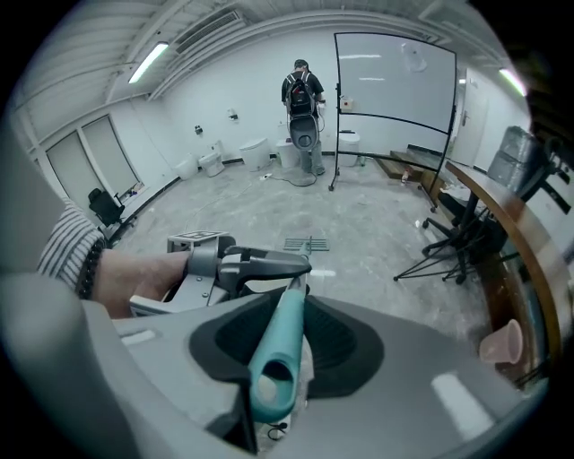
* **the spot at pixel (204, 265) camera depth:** 12.3 cm
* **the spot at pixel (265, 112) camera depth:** 219.2 cm
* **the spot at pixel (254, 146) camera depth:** 216.1 cm
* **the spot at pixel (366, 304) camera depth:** 67.5 cm
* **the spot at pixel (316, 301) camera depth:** 9.2 cm
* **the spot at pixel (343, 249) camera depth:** 97.3 cm
